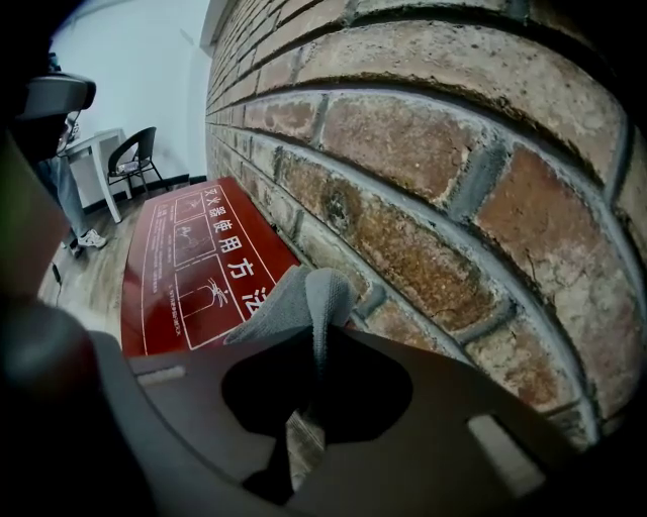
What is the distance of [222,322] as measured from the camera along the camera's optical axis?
3.90 inches

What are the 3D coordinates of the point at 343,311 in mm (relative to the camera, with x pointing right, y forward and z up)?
(14, 109, -43)

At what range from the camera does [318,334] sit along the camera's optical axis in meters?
0.090

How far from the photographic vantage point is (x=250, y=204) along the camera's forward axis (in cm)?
21.2

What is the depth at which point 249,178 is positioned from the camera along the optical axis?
0.263 m

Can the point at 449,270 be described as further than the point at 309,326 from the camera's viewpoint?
No

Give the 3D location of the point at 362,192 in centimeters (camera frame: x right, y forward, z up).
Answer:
(2.7, 10.0, 4.2)

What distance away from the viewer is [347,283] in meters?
0.119

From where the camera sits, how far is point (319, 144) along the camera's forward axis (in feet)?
0.371

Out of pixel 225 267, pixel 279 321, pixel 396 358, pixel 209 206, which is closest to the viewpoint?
pixel 396 358

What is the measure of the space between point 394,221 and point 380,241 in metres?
0.018

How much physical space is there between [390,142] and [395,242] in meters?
0.061

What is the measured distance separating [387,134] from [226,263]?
0.167 m

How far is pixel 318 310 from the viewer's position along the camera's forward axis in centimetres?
9.9

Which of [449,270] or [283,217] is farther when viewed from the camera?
[283,217]

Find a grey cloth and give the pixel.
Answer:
(298, 303)

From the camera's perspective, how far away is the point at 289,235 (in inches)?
7.83

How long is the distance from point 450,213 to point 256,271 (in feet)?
0.503
